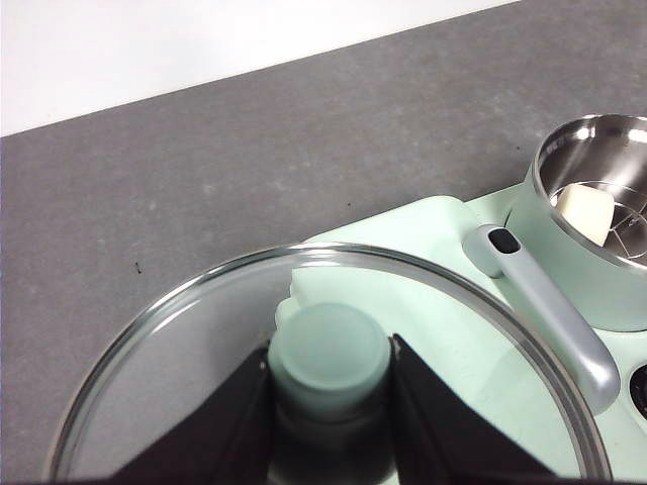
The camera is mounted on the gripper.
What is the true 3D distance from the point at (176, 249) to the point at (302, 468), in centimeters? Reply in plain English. The point at (302, 468) lies at a distance from the point at (176, 249) of about 40.8 cm.
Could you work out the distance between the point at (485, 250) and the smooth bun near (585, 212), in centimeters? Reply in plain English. The smooth bun near (585, 212) lies at a distance from the point at (485, 250) of about 8.3 cm.
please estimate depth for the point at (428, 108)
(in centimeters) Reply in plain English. In camera coordinates, the point at (428, 108) has a depth of 60.7 cm.
